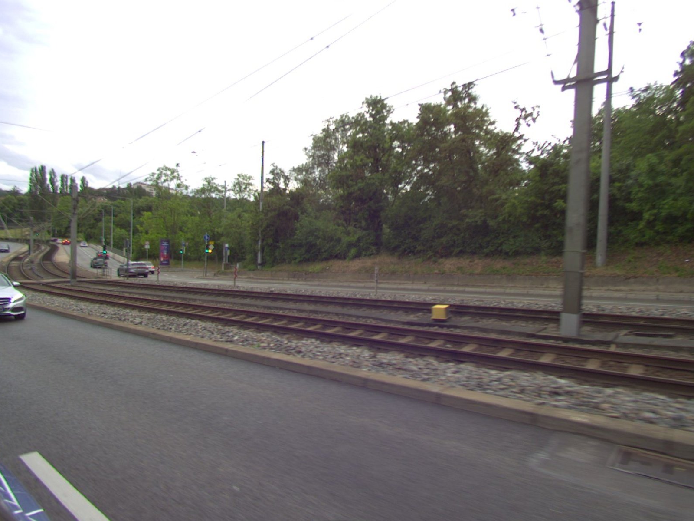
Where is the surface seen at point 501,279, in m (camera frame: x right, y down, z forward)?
(7.78, 0.92, 21.93)

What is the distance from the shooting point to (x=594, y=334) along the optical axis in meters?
8.23

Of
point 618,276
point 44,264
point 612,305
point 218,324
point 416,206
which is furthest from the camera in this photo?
point 44,264

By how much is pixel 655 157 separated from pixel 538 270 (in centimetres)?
1090

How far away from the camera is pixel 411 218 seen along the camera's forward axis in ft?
90.7

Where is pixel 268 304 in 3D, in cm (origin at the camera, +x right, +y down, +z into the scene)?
(-283, 153, 1560)

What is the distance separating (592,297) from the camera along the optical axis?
17.5 metres

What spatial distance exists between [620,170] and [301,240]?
2165 cm

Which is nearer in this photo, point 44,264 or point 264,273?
point 264,273

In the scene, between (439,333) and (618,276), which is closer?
(439,333)

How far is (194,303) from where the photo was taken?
55.5ft

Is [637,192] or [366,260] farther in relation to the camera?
[366,260]

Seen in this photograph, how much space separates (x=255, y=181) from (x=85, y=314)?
5731cm

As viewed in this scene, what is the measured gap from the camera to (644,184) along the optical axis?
1933 centimetres

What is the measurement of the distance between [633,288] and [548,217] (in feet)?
16.7

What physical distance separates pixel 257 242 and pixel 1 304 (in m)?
26.8

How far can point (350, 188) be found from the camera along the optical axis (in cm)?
3039

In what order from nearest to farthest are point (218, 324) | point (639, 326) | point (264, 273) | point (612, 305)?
point (639, 326), point (218, 324), point (612, 305), point (264, 273)

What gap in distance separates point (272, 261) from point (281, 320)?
27605 mm

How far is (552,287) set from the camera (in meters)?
20.2

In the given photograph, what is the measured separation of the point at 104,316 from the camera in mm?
13115

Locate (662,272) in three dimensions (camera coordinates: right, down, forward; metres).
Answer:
(12.75, 0.44, 17.66)

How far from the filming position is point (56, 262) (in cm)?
7190
